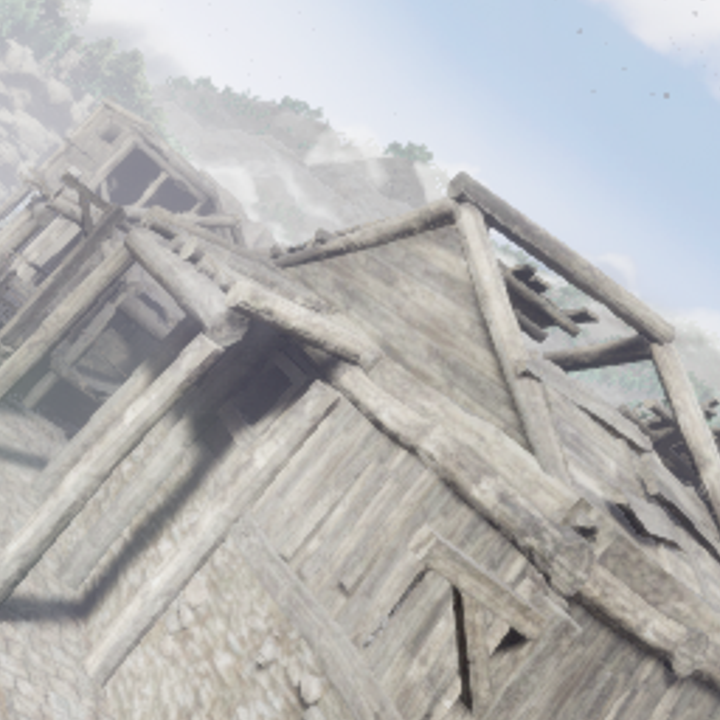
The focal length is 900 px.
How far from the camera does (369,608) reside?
35.6 ft

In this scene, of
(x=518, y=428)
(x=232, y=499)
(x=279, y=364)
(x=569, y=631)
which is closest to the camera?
(x=569, y=631)

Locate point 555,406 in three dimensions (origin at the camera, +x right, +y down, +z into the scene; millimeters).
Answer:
(2293, 453, 10957)

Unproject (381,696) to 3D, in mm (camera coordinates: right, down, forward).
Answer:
(197, 3365, 10093)

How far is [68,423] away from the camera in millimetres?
24363

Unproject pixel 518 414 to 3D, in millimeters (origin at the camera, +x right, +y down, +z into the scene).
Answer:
(1849, 549, 10888)

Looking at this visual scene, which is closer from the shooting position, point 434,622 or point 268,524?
point 434,622

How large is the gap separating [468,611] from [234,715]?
232 inches

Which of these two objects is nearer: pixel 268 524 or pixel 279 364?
pixel 268 524

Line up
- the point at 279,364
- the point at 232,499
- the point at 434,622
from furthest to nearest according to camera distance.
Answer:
1. the point at 279,364
2. the point at 232,499
3. the point at 434,622

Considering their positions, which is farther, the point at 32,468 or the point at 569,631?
the point at 32,468

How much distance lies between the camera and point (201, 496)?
14.0m

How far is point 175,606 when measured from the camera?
42.8 feet

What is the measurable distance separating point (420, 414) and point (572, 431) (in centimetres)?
198

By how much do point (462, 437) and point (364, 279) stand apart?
158 inches

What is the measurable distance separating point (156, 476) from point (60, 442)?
6064mm

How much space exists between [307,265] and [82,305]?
4009 mm

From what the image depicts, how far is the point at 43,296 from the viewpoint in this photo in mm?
18165

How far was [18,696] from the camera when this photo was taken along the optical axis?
1132 cm

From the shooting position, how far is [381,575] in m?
11.0

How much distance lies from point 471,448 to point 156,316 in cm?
1448

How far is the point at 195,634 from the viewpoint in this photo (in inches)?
492

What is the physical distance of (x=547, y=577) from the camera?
9628mm
